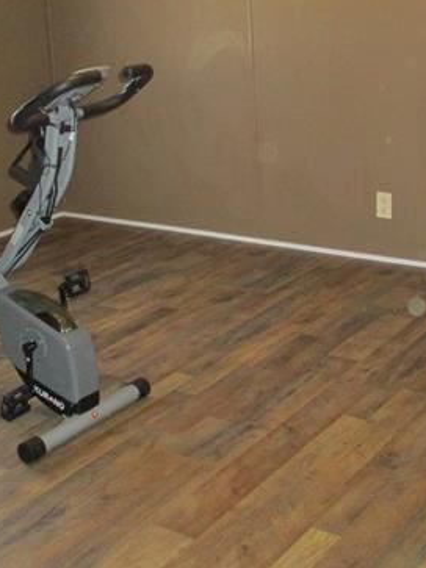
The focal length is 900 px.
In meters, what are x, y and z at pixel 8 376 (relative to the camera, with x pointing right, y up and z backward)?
(-0.76, -0.34, -3.47)

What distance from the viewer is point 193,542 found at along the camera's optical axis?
7.93ft

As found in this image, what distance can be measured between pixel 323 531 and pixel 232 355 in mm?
1165

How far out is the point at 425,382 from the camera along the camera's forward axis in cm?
318

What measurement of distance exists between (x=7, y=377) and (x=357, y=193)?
192 centimetres

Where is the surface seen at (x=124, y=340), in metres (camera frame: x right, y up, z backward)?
(-0.36, -0.22, -3.72)

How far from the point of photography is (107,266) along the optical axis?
4.68 metres

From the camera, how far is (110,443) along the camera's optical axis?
2.92 m

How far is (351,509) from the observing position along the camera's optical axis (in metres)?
2.50

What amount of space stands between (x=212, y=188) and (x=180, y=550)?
2824 millimetres

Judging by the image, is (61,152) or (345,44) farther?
(345,44)

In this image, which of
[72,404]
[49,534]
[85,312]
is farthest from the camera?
[85,312]

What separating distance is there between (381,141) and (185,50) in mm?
1256

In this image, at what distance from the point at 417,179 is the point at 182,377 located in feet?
5.18

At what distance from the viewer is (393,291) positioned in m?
4.03

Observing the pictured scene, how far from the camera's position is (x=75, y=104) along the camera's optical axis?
9.26ft

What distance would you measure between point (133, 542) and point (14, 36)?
361 centimetres

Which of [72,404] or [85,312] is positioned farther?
[85,312]

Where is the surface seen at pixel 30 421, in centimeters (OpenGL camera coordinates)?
(-60, -45, -311)

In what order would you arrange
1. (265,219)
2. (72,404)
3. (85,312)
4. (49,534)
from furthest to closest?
1. (265,219)
2. (85,312)
3. (72,404)
4. (49,534)

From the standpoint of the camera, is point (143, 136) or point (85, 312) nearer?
point (85, 312)

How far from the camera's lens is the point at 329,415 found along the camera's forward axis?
3.01 m

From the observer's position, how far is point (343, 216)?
14.7 feet
